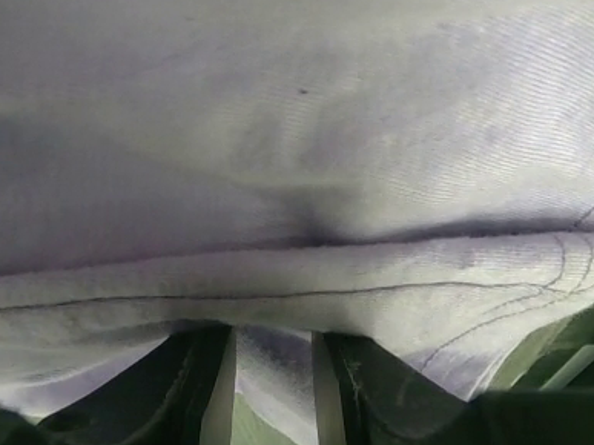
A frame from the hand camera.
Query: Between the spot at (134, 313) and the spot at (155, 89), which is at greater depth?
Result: spot at (134, 313)
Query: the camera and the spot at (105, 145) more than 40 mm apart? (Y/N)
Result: Y
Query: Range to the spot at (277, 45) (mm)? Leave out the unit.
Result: 85
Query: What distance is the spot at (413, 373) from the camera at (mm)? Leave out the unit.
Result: 90
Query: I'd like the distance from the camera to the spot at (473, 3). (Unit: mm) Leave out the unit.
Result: 83
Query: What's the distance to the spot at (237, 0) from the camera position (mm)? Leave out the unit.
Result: 80
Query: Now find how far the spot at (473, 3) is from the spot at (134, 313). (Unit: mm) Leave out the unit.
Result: 78
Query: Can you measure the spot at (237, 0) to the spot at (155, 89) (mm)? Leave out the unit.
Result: 18
